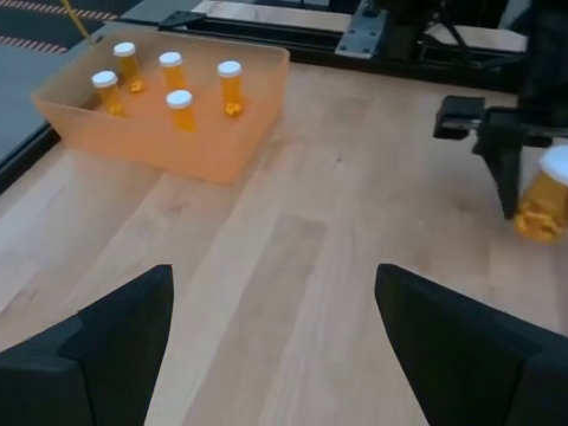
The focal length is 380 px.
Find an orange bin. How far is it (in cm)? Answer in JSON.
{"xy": [206, 154], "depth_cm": 38.1}
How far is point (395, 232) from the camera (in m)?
0.35
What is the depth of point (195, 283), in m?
0.33
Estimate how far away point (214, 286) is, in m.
0.33
